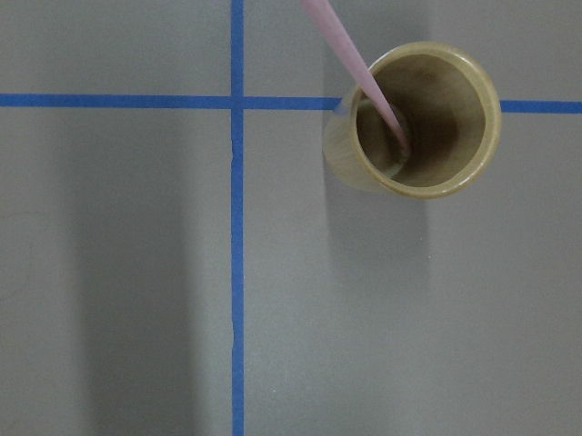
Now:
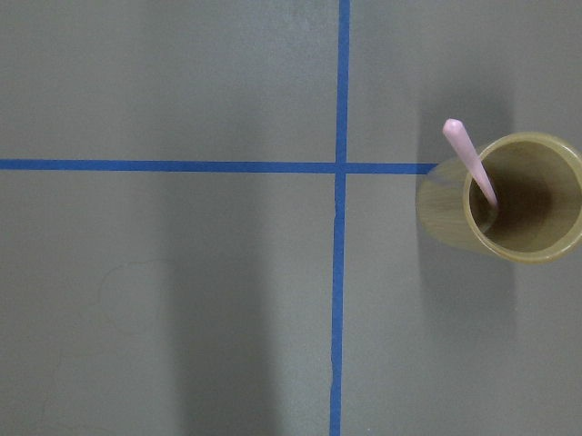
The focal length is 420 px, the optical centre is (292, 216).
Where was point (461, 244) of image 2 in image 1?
[360, 184]
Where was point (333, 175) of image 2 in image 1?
[228, 111]
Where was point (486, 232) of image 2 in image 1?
[396, 173]
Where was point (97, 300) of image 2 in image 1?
out of view
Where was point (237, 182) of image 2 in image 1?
[116, 119]
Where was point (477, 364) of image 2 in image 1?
[388, 317]
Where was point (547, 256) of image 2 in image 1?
[444, 190]
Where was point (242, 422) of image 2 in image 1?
[134, 391]
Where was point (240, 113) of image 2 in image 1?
[115, 36]
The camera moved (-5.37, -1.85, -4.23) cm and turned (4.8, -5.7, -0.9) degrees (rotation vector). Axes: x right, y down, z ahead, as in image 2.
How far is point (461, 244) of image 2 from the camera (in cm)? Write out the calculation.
Same point in image 1: (360, 184)
Lens distortion: small
With the camera's turn undone = (360, 184) rotated by (-4.8, 5.7, 0.9) degrees = (404, 220)
Shift in x = 404 - 461 = -57 px
Pixels from centre = 404 - 292 = 112 px
Depth = (focal length * move right - pixels from centre * move ahead) / shift = (420 * (-5.37) - 112 * (-4.23)) / (-57) = (-2255.4 - (-473.76)) / (-57) = -1781.64 / (-57) = 31.3 cm
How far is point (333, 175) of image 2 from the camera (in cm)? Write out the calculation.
Same point in image 1: (228, 111)
Lens distortion: small
With the camera's turn undone = (228, 111) rotated by (-4.8, 5.7, 0.9) degrees = (272, 148)
Shift in x = 272 - 333 = -61 px
Pixels from centre = 272 - 292 = -20 px
Depth = (focal length * move right - pixels from centre * move ahead) / shift = (420 * (-5.37) - (-20) * (-4.23)) / (-61) = (-2255.4 - 84.6) / (-61) = -2340 / (-61) = 38.4 cm
